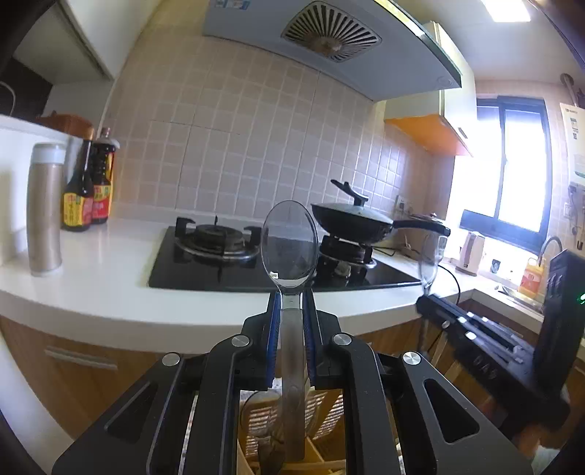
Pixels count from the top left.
Which one is more distant from the lens: pixel 332,369 or pixel 348,320? Reply in plain English. Pixel 348,320 is further away.
How far off is pixel 354,160 from whoever took this picture? Answer in cm. Reply in plain English. I'd say 98.5 cm.
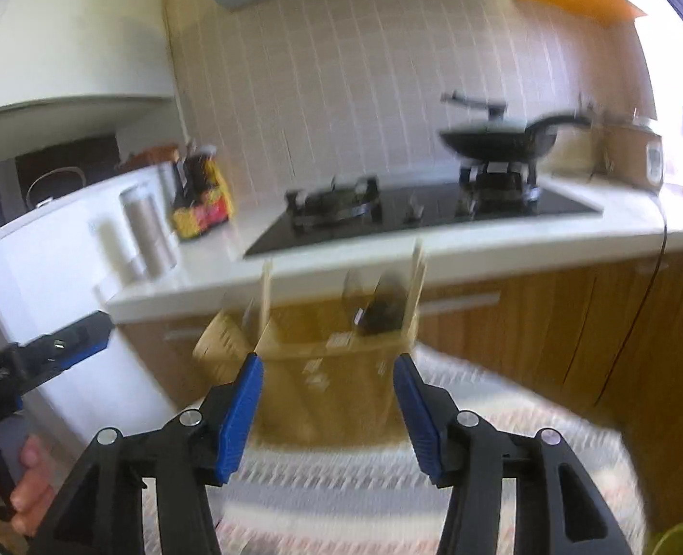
Which one is more distant from the lens: pixel 321,166 or pixel 350,462? Reply in plain English. Pixel 321,166 is further away.
How far off is pixel 367,273 from whoever took this picture? Answer in cm. Reply in plain English. I'd say 41.2 cm.
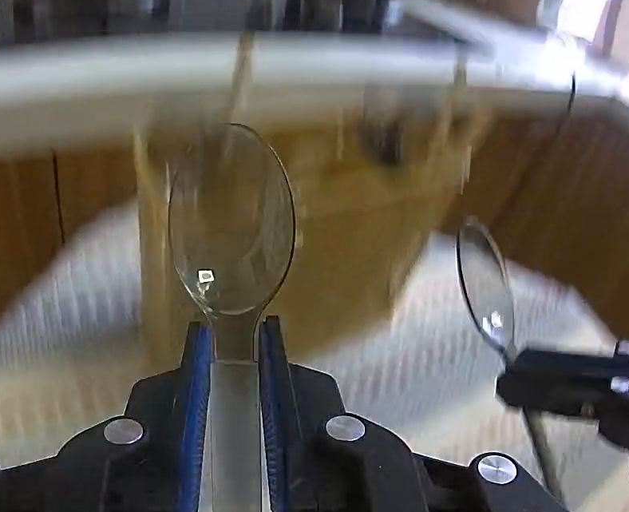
Which one is more distant from the lens: pixel 290,440 or pixel 412,389? Reply in plain English. Pixel 412,389 is further away.
How far off is pixel 82,350 from whoever took this picture? Answer in cm. Reply in plain English. I'd say 28.9 cm.
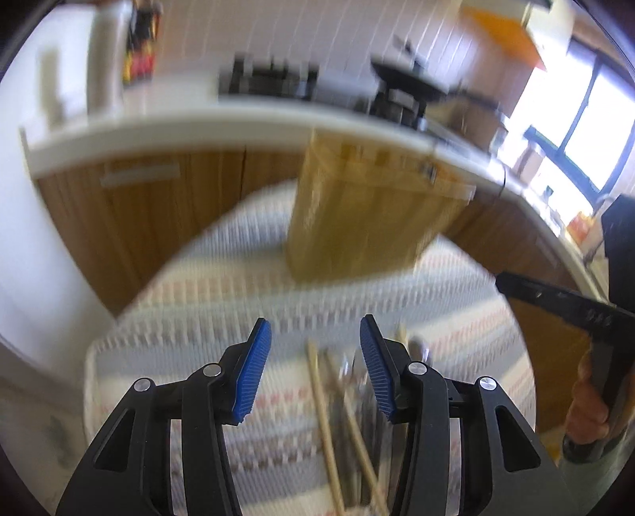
Which one is more distant from the lens: pixel 298,158 or pixel 500,283? Reply in plain English. Pixel 298,158 is further away.
How far off is pixel 184,110 from whoever took this picture? Answer in cm. Reply in plain English. I'd say 25.1 cm.
